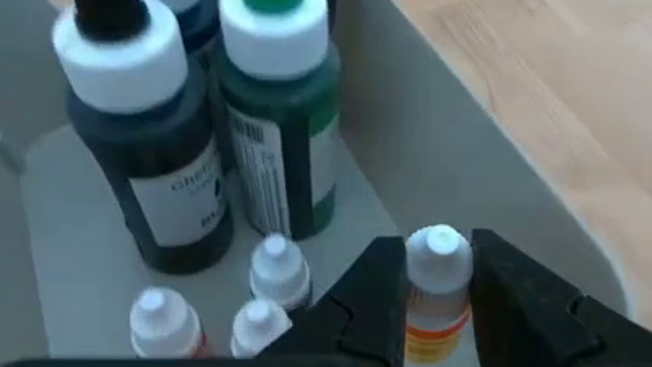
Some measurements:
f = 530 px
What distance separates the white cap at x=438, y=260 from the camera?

3.7 in

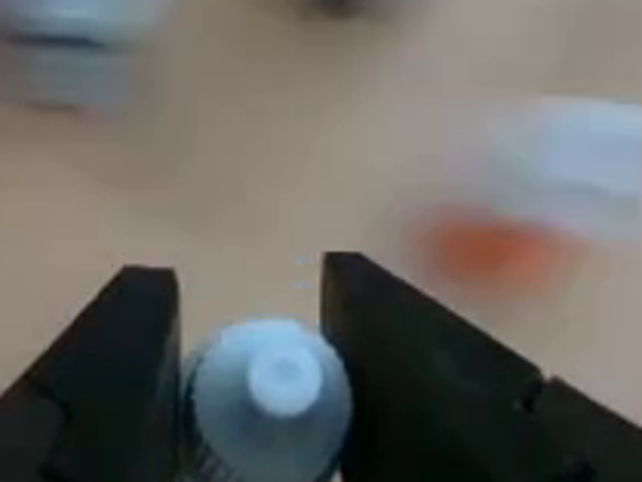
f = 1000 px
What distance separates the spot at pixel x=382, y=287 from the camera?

3.9 in

